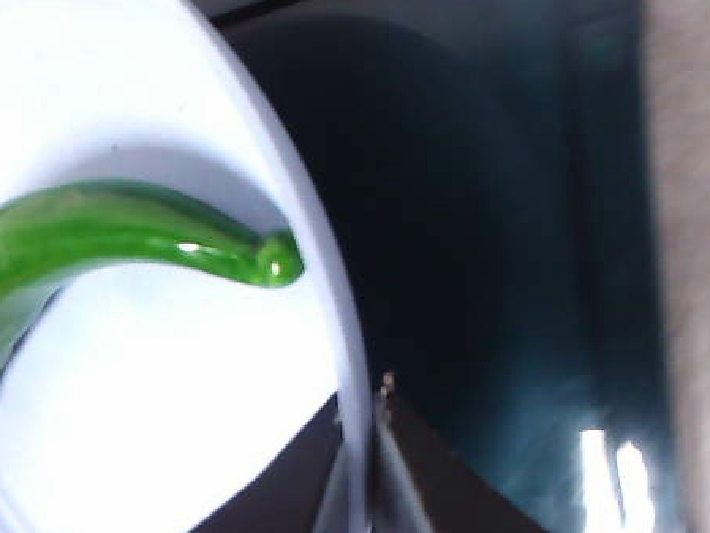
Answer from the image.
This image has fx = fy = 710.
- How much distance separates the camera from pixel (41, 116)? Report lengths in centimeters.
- I'd estimate 17.2 centimetres.
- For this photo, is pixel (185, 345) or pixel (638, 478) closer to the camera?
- Pixel (638, 478) is closer to the camera.
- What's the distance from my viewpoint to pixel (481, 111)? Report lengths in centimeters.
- It's about 15.5 centimetres away.
